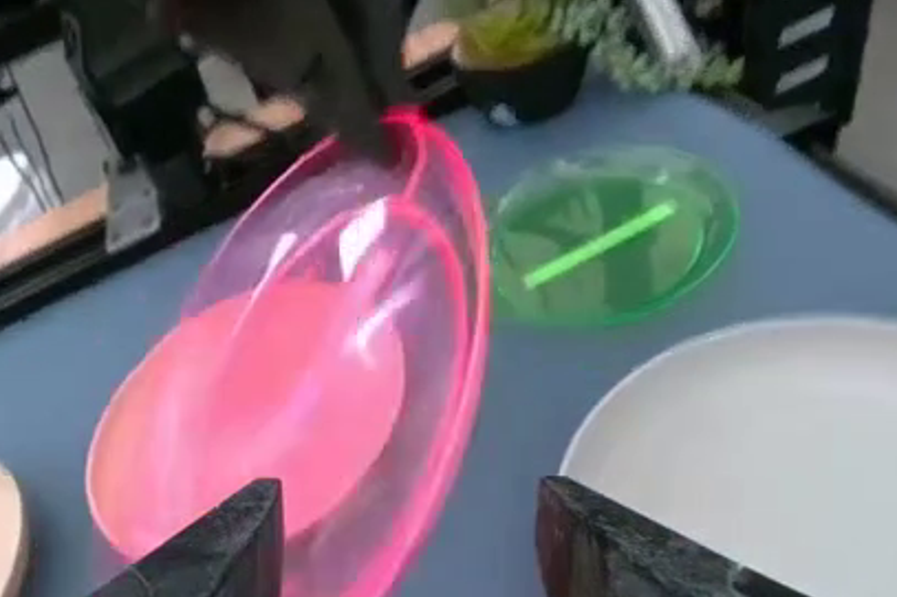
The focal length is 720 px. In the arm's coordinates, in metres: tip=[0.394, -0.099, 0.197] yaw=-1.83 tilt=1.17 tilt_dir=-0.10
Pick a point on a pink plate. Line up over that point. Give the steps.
Pink plate: pixel (305, 386)
Where the gripper would land: below the image
Offset right in the image ~ -0.039 m
Offset up in the image ~ 0.067 m
Image right, in the arm's axes = (cos(yaw), sin(yaw)) = (cos(-1.83), sin(-1.83)) = (-0.256, -0.967)
Image up, in the arm's axes = (-sin(yaw), cos(yaw)) = (0.967, -0.256)
Move = offset right * image right + offset up * image up = -0.039 * (-0.256, -0.967) + 0.067 * (0.967, -0.256) = (0.075, 0.021) m
Target = tip + move = (0.394, -0.099) + (0.075, 0.021) = (0.469, -0.078) m
Length of the move = sqrt(0.075**2 + 0.021**2) = 0.078 m
Lined up to begin with (within 0.02 m)? 0.078 >= 0.02, so no
